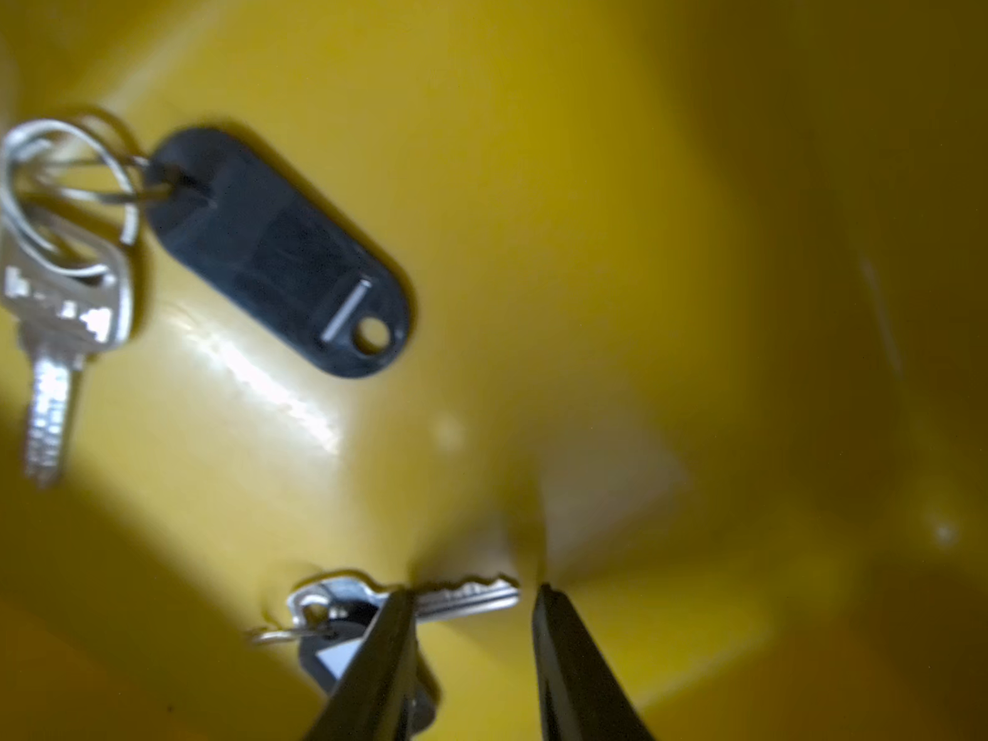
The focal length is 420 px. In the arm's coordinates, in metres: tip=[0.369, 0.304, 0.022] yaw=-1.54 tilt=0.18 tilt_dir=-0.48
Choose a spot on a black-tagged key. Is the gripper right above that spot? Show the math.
Black-tagged key: pixel (234, 222)
Spot straight below the gripper: (473, 585)
Gap right in the image ≈ -0.042 m
Gap up in the image ≈ 0.077 m
Image right, in the arm's axes = (cos(yaw), sin(yaw)) = (cos(-1.54), sin(-1.54)) = (0.031, -1.000)
Image up, in the arm's axes = (-sin(yaw), cos(yaw)) = (1.000, 0.031)
Move = gap right * image right + gap up * image up = -0.042 * (0.031, -1.000) + 0.077 * (1.000, 0.031) = (0.076, 0.044) m
Target = tip + move = (0.369, 0.304) + (0.076, 0.044) = (0.445, 0.348) m
Distance to move = sqrt(0.076^2 + 0.044^2) = 0.088 m
Lined up (within 0.02 m)? 0.088 >= 0.02, so no
